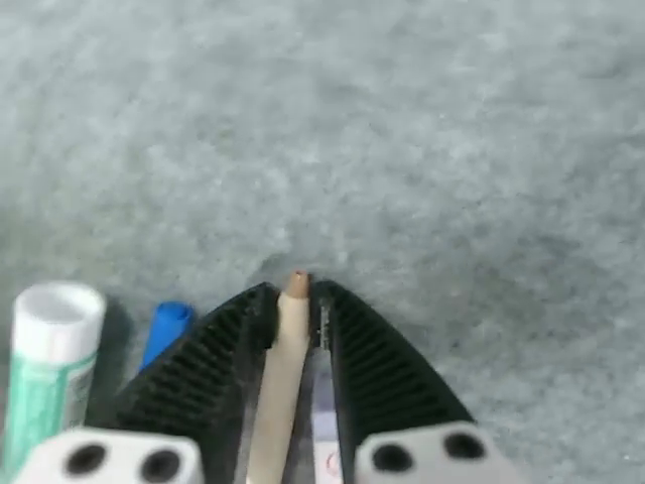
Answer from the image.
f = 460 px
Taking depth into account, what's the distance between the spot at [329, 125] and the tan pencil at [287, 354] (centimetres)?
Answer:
5.7 cm.
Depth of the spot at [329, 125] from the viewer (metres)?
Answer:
0.105 m.
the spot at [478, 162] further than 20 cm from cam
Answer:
No.
